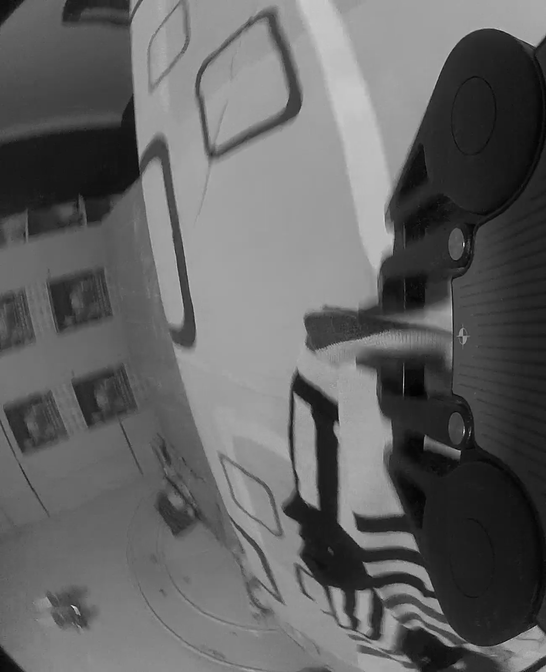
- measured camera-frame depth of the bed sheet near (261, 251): 230 millimetres
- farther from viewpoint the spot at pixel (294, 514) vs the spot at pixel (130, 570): the spot at pixel (130, 570)
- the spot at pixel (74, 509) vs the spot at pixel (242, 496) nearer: the spot at pixel (242, 496)
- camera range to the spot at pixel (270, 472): 323 millimetres
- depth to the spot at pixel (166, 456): 2133 millimetres
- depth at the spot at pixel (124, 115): 2121 millimetres
